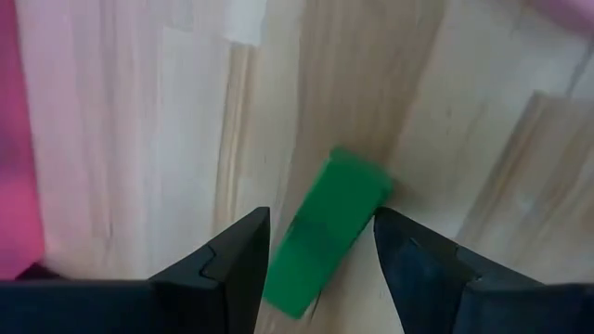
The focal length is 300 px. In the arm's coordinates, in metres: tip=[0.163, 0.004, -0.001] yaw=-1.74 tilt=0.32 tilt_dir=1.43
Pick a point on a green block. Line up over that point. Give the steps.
Green block: at (327, 232)
Going straight down, the gripper lands at: (327, 221)
Gap right in the picture ≈ 0.001 m
Gap up in the picture ≈ -0.005 m
Picture right, in the arm's axes = (cos(yaw), sin(yaw)) = (cos(-1.74), sin(-1.74)) = (-0.168, -0.986)
Picture up, in the arm's axes = (-sin(yaw), cos(yaw)) = (0.986, -0.168)
Move = gap right · picture right + gap up · picture up = 0.001 · (-0.168, -0.986) + (-0.005) · (0.986, -0.168) = (-0.005, 0.000) m
Target = tip + move = (0.163, 0.004) + (-0.005, 0.000) = (0.158, 0.004) m
Length of the move = √((-0.005)² + 0.000²) = 0.005 m
Lined up before the move (within 0.02 m)? 0.005 < 0.02, so yes
